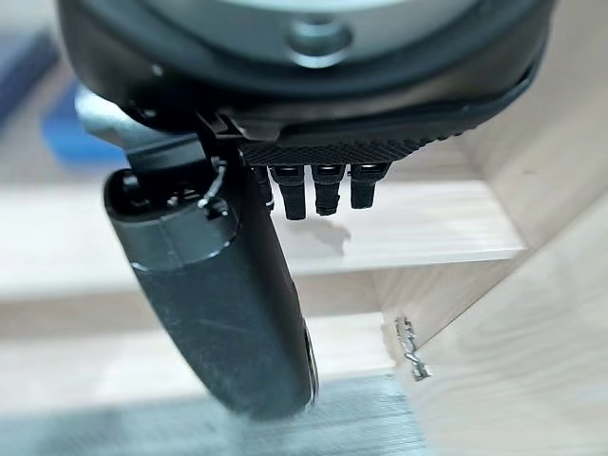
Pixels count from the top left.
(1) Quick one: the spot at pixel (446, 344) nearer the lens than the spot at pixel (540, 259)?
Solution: no
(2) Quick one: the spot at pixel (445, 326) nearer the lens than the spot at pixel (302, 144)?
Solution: no
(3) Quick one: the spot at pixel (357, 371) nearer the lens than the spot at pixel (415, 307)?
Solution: no
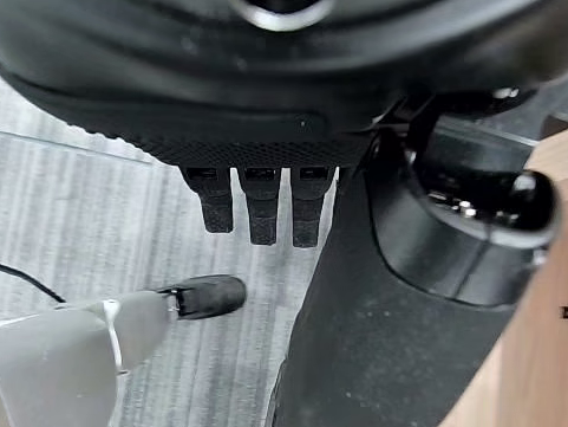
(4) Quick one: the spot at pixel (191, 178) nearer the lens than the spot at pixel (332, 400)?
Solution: no
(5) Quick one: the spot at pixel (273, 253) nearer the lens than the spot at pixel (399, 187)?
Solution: no
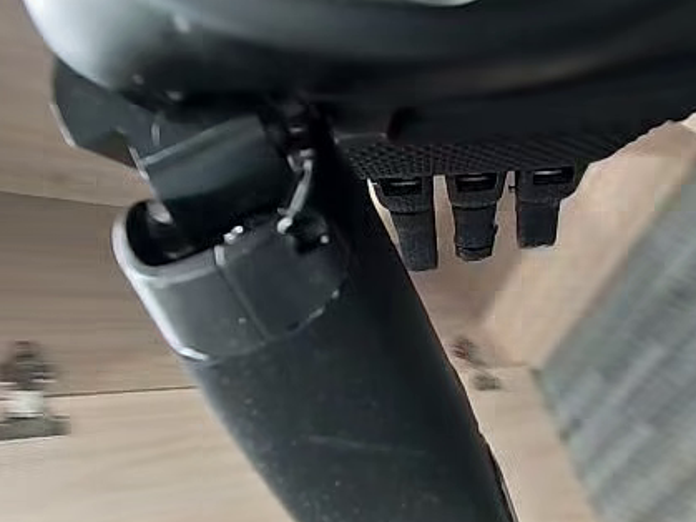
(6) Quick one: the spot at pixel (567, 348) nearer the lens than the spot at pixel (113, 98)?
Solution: no
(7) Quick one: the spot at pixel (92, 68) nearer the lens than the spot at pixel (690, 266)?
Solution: yes
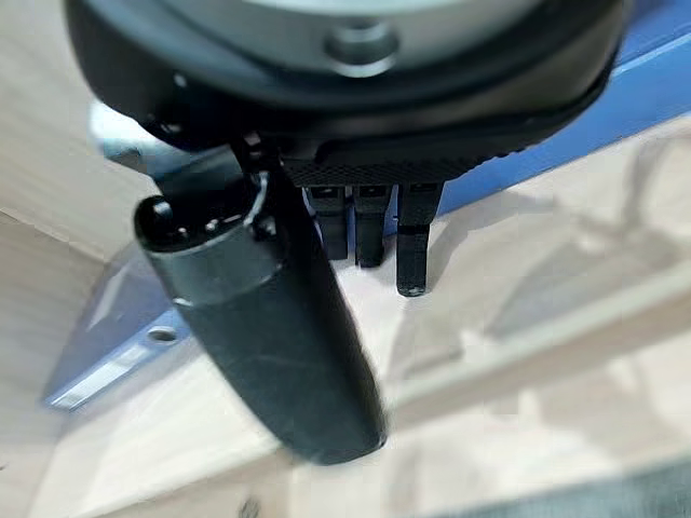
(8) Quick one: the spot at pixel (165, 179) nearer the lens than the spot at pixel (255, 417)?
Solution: yes
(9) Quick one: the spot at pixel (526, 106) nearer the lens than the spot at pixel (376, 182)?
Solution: yes
